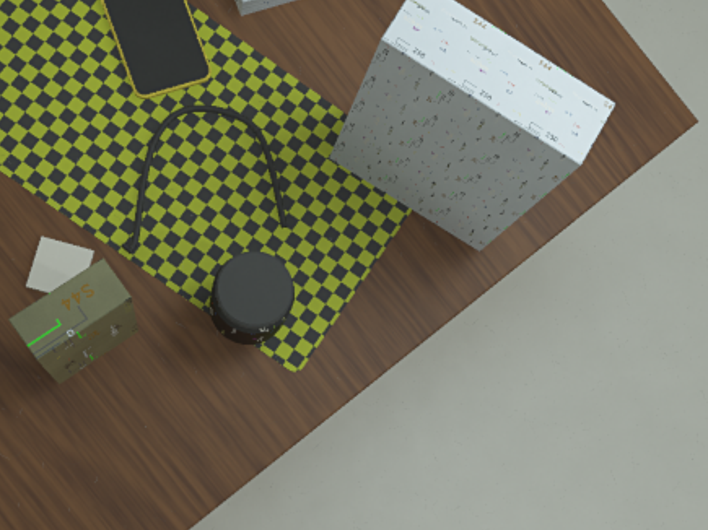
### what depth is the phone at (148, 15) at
approximately 1180 millimetres

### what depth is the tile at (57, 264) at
approximately 1123 millimetres

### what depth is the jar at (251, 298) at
approximately 1044 millimetres

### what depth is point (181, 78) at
approximately 1172 millimetres

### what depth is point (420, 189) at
approximately 1124 millimetres

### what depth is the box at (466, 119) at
approximately 932 millimetres

